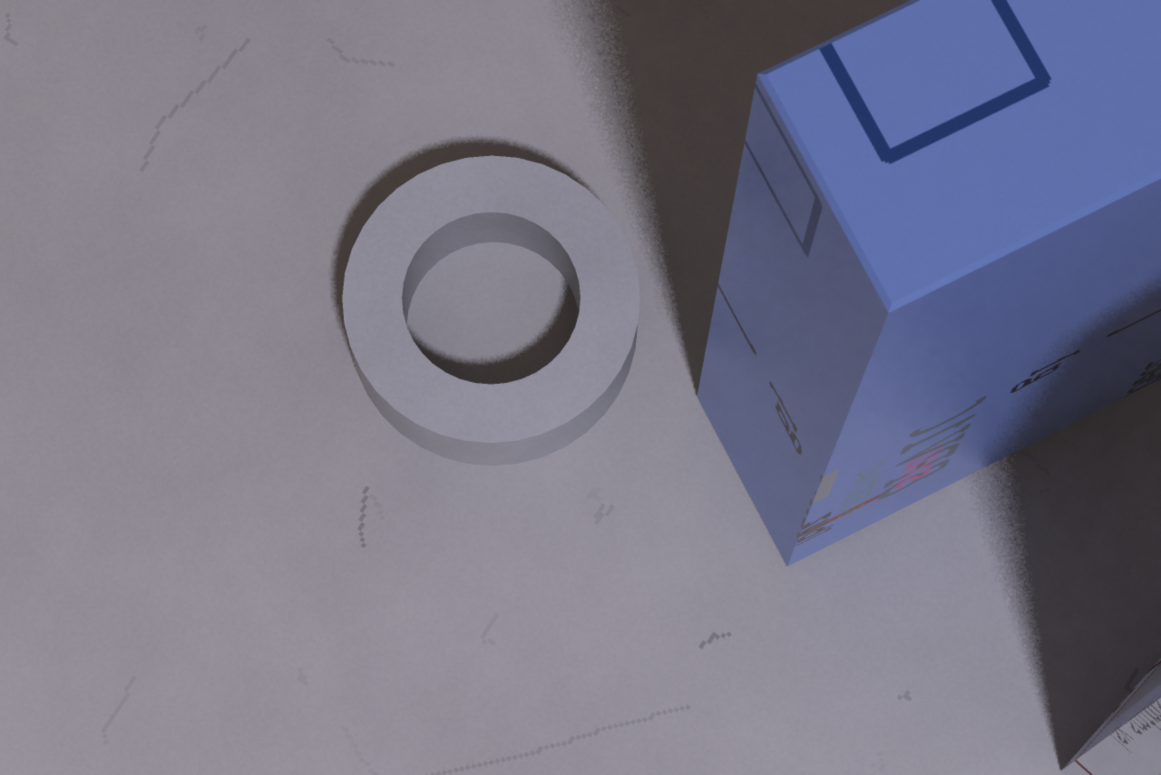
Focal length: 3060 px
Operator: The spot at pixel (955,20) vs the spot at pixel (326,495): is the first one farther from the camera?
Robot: No.
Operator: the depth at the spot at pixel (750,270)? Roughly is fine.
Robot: Estimated at 18in.
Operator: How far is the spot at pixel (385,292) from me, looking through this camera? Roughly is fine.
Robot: I'd estimate 22in.
